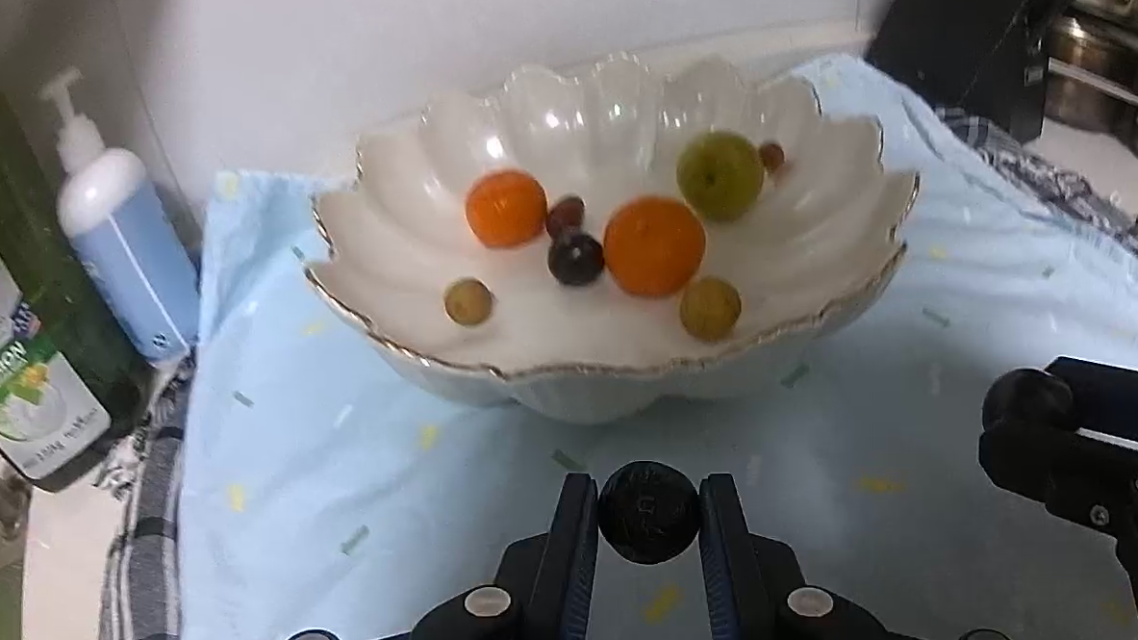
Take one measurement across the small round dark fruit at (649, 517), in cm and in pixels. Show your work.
Physical size ≈ 2.2 cm
Opposite edges: (649, 461), (649, 565)
Size in the image = 565 − 461 = 104 px
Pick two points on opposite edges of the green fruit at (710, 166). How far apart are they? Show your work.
Physical size ≈ 4.8 cm
Opposite edges: (685, 145), (754, 203)
Size in the image = √((754 − 685)² + (203 − 145)²) = 90 px
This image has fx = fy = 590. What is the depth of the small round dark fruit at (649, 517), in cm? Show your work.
Distance = focal length × physical size / size in the image = 590 × 2.2 / 104 = 12.5 cm
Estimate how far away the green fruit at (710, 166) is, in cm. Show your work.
Distance = focal length × physical size / size in the image = 590 × 4.8 / 90 = 31.5 cm
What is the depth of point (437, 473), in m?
0.218
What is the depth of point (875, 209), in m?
0.253
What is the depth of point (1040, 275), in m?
0.293
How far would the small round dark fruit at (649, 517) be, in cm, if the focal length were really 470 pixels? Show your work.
Distance = focal length × physical size / size in the image = 470 × 2.2 / 104 = 9.9 cm
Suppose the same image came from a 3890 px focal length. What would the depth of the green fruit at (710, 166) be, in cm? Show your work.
Distance = focal length × physical size / size in the image = 3890 × 4.8 / 90 = 207.5 cm
